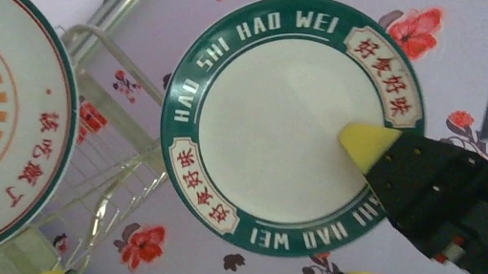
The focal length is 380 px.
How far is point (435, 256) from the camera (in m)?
0.216
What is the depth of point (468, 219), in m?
0.206
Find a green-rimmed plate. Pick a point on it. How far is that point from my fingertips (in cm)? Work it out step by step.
Where the fingertips would meet: at (207, 266), depth ≈ 9.5 cm
Green-rimmed plate: at (265, 91), depth ≈ 26.8 cm
Ahead = object depth - fingertip depth = 26.8 - 9.5 = 17.3 cm
Right of the fingertips ≈ 4.3 cm
Down from the fingertips ≈ -7.1 cm
Straight-line distance = √(ahead² + right² + down²) = √(17.3² + 4.3² + (-7.1)²) = 19.2 cm
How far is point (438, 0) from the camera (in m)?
0.558
